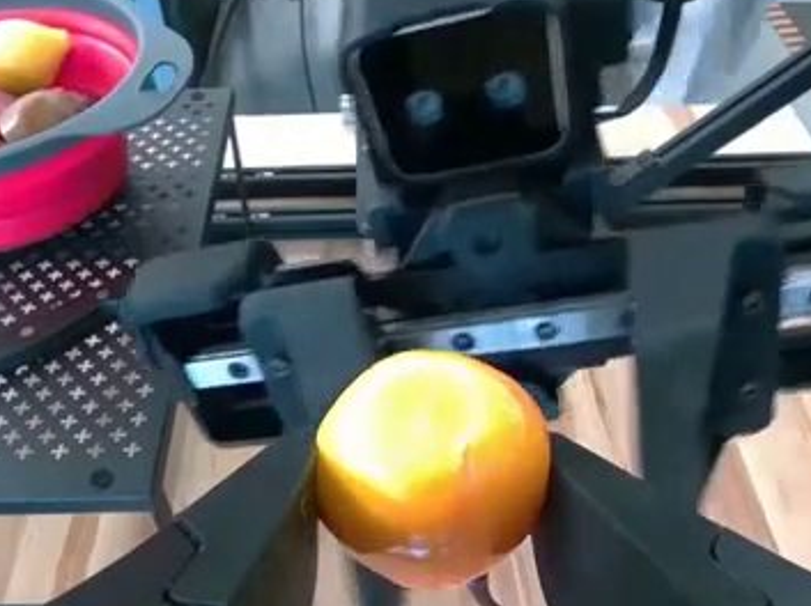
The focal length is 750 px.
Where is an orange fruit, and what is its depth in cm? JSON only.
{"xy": [430, 437], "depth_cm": 9.0}
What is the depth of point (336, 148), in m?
0.695
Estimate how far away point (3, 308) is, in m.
0.379
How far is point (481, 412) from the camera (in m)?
0.091
